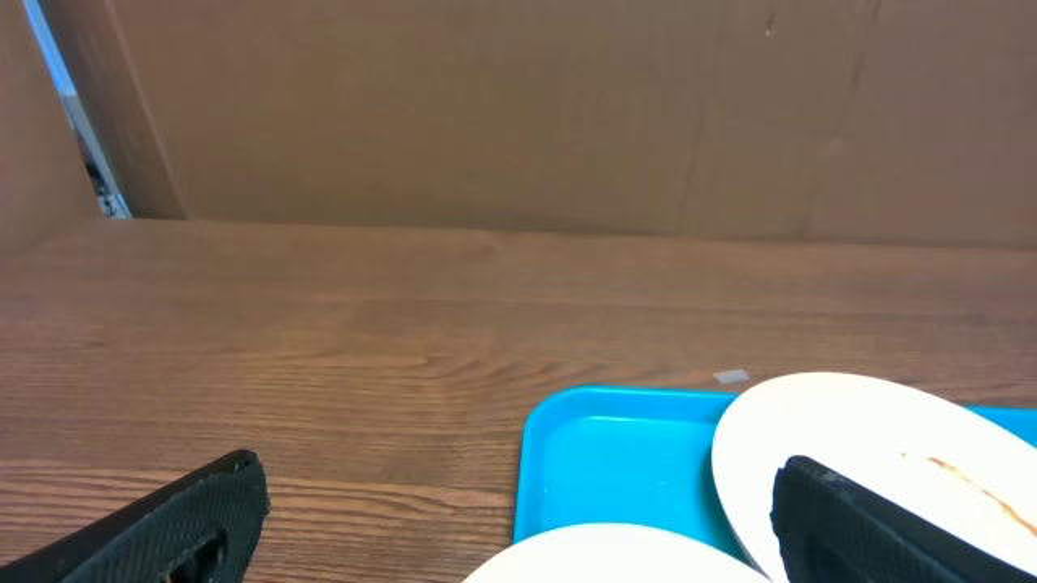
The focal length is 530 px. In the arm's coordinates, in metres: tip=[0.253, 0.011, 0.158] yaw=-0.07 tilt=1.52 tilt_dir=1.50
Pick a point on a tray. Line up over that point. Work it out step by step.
Tray: at (616, 462)
Going straight down, the gripper lands: below the picture
Offset right in the picture ≈ 0.063 m
Offset up in the picture ≈ 0.158 m
Picture right, in the arm's axes = (cos(yaw), sin(yaw)) = (cos(-0.07), sin(-0.07)) = (0.998, -0.070)
Picture up, in the arm's axes = (-sin(yaw), cos(yaw)) = (0.070, 0.998)
Move = offset right × picture right + offset up × picture up = 0.063 × (0.998, -0.070) + 0.158 × (0.070, 0.998) = (0.074, 0.153) m
Target = tip + move = (0.253, 0.011) + (0.074, 0.153) = (0.327, 0.164) m
Length of the move = √(0.074² + 0.153²) = 0.170 m
Already lined up (within 0.02 m)? 0.170 ≥ 0.02, so no
